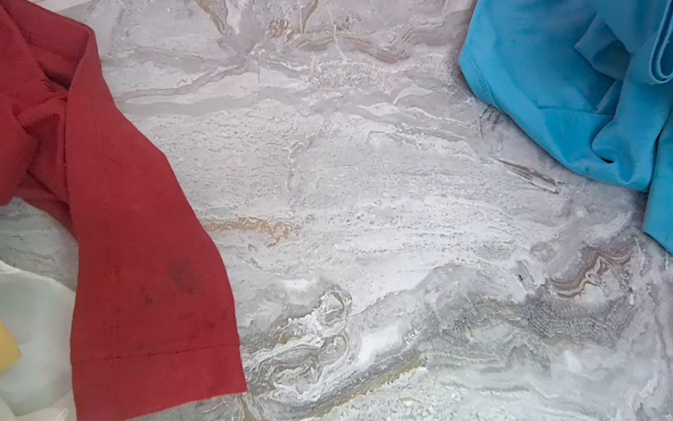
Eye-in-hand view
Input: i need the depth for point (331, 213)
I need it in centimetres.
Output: Point (331, 213) sits about 37 cm away.
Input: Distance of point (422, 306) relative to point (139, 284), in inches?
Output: 7 in
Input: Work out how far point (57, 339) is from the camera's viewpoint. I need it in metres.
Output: Maybe 0.28 m.
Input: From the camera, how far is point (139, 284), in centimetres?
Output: 29 cm or so.
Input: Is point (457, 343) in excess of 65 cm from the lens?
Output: no
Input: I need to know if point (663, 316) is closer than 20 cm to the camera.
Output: no
